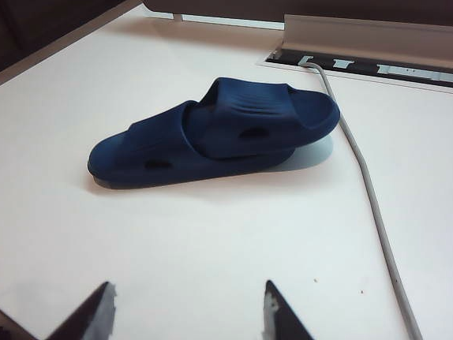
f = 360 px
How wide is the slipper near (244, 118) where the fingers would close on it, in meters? 0.090 meters
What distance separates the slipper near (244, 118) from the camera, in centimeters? 41.2 centimeters
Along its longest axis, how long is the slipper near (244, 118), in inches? 7.2 inches
